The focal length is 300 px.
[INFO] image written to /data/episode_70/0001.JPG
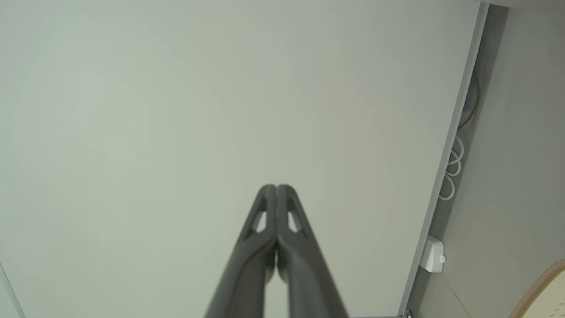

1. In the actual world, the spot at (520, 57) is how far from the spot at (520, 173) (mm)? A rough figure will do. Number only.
231
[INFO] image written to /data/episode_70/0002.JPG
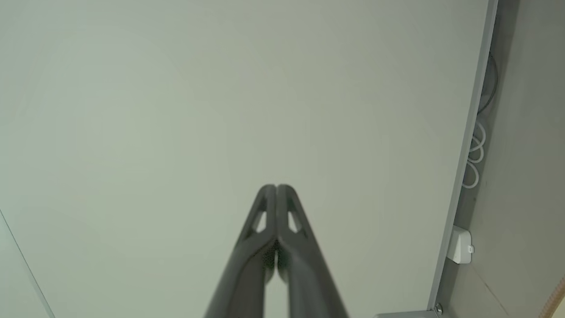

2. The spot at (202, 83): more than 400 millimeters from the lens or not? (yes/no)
yes
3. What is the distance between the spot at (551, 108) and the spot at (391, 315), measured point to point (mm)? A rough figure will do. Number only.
693
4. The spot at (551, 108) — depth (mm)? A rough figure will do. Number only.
540
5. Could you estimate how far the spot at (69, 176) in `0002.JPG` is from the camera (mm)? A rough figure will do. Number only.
688
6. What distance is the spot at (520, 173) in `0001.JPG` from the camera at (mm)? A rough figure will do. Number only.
579
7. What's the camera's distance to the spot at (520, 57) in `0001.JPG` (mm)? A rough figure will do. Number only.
591
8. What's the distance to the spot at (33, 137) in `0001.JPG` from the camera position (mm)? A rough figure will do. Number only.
638
